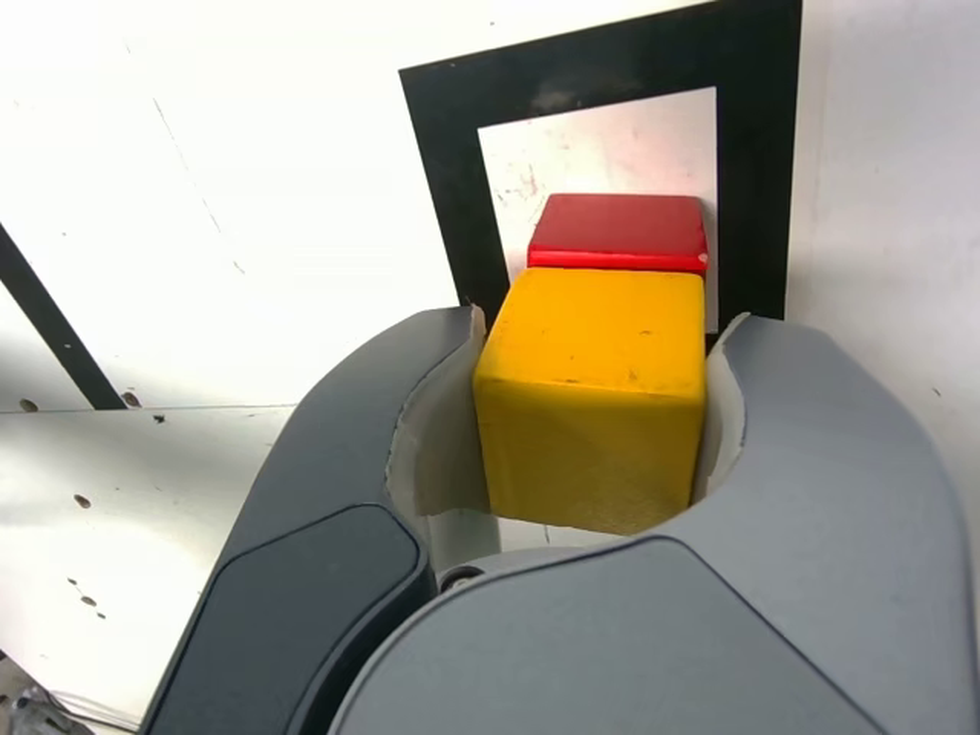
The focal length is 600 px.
The breadth of the yellow cube near (x=593, y=395) is about 4.0 centimeters.
Seen from the camera, the yellow cube near (x=593, y=395) lies at a depth of 10.3 centimeters.
The photo places the red cube near (x=619, y=231) at a depth of 14.2 centimeters.
